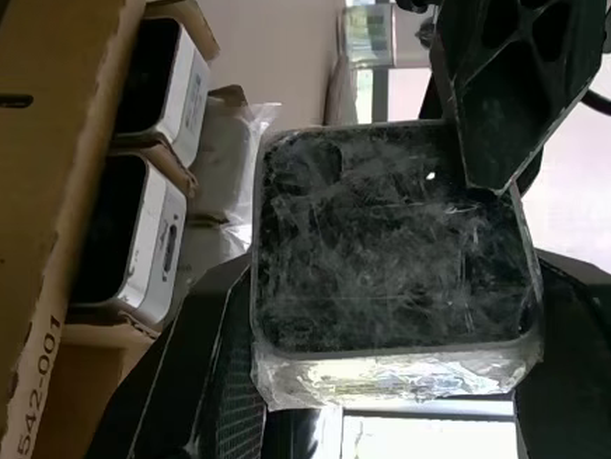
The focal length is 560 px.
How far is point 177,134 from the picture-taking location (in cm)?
16.9

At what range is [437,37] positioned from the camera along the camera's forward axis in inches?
3.74

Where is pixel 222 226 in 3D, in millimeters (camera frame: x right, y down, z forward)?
(-30, -1, 204)

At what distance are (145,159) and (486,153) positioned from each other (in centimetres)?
10.1

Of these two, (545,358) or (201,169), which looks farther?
(201,169)

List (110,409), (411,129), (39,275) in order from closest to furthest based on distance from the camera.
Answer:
1. (110,409)
2. (411,129)
3. (39,275)

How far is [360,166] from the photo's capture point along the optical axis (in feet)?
0.29

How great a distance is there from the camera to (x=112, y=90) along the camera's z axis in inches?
6.10

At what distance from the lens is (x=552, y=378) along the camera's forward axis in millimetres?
78

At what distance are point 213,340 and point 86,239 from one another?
0.08 meters

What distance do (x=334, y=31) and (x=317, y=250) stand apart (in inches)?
26.76

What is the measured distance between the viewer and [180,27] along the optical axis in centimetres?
17.1

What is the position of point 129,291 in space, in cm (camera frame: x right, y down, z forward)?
(-4.4, 1.5, 14.0)

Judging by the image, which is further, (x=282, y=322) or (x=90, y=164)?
(x=90, y=164)

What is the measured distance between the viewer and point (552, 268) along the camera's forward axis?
0.268 ft

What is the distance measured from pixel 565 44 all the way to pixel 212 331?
0.07 meters

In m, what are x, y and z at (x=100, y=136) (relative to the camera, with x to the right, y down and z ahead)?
(-0.054, -0.025, 0.148)

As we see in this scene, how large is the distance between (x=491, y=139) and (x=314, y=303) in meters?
0.04

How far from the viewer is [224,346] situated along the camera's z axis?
0.243 ft

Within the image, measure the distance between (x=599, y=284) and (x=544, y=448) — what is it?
0.03m

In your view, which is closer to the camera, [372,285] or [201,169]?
[372,285]

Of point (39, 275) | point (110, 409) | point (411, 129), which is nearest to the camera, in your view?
point (110, 409)

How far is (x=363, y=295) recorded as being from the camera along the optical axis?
81mm
